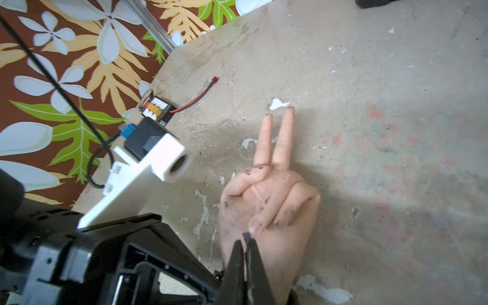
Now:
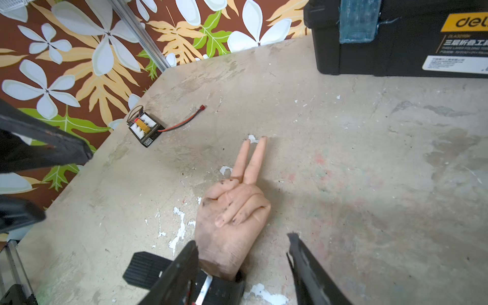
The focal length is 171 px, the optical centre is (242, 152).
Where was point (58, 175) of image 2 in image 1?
[82, 169]
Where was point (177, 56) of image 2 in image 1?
[182, 33]
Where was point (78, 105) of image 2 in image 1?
[91, 97]
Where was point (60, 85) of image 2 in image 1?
[70, 77]
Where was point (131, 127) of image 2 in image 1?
[143, 113]
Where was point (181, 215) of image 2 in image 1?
[202, 197]
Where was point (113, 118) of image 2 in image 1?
[127, 108]
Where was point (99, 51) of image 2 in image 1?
[103, 37]
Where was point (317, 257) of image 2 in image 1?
[390, 239]
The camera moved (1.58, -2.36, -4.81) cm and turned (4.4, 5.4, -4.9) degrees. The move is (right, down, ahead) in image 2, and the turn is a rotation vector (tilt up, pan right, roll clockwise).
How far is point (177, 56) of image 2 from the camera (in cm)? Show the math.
In image 1: (182, 33)
Lens distortion: small, but non-square pixels can throw off triangulation
Estimated depth ~ 73.5 cm
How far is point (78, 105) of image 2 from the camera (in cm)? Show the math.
In image 1: (91, 97)
Lens distortion: small
Without the rotation = (91, 97) rotated by (-4.4, -5.4, 4.9) degrees = (69, 93)
Parallax in y = 93 - 105 = -12 px
Pixels from centre = 93 - 152 = -59 px
Depth = (focal length * move down - pixels from centre * move ahead) / parallax = (171 * (-2.36) - (-59) * (-4.81)) / (-12) = (-403.56 - 283.79) / (-12) = -687.35 / (-12) = 57.3 cm
